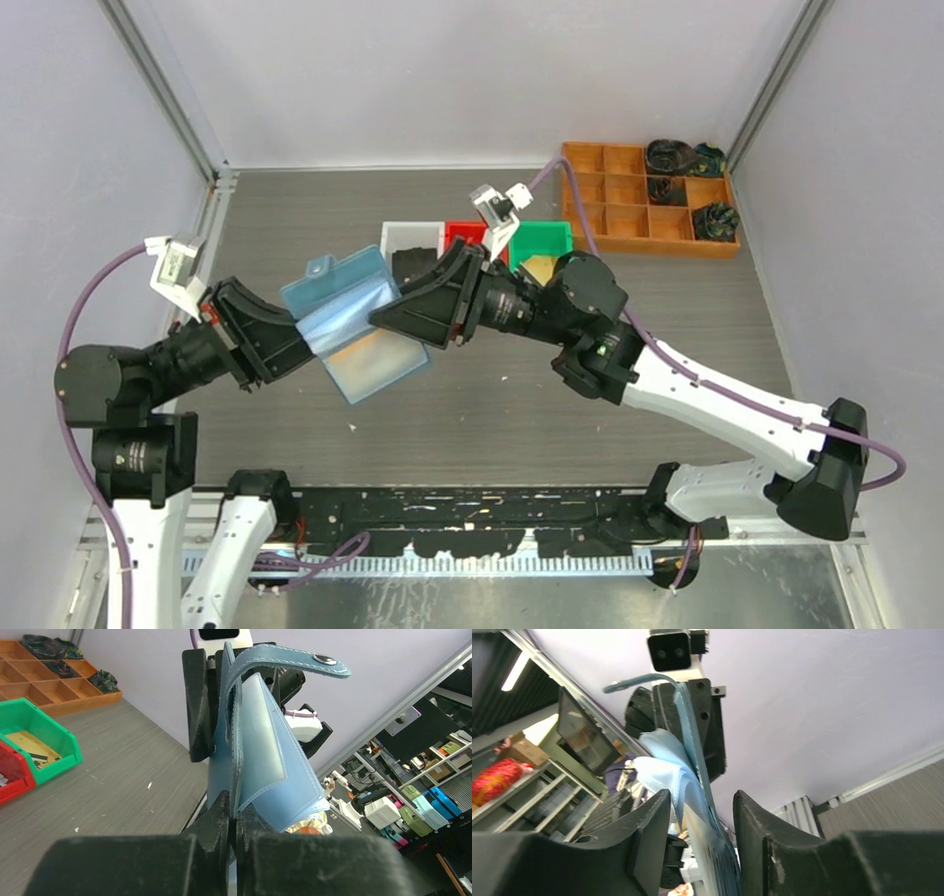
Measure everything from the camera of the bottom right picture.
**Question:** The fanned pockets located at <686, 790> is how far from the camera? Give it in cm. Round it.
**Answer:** 15 centimeters

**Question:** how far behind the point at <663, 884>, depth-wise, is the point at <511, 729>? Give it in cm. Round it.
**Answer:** 339 centimeters

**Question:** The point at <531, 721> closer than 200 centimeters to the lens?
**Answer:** nope

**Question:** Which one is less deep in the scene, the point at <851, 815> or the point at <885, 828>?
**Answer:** the point at <885, 828>

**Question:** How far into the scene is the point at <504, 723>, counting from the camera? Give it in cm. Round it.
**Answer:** 385 centimeters

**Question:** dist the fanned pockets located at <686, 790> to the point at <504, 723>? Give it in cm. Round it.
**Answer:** 496 centimeters

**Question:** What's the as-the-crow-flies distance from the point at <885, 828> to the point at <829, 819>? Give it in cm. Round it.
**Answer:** 13 centimeters

